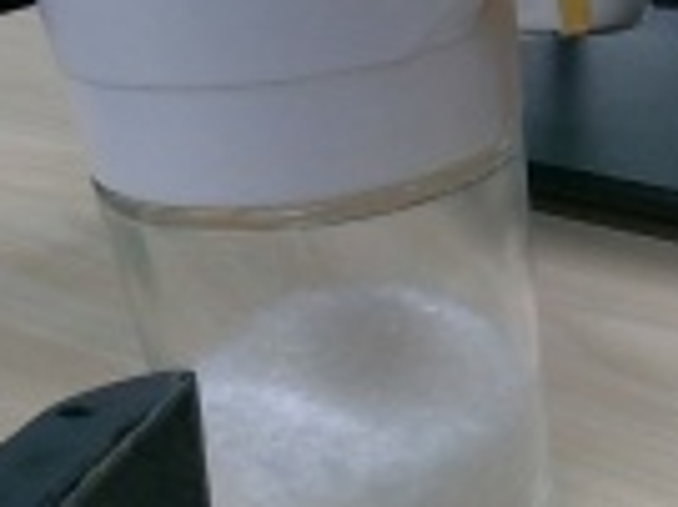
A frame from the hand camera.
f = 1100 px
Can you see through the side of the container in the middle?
Yes, it's see-through.

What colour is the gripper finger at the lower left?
It's black or very dark grey.

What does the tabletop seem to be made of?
It looks like pale wood or a wood-effect laminate.

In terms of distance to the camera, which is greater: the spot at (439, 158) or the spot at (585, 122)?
spot at (585, 122)

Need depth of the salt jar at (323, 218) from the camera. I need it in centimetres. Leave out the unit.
13.8

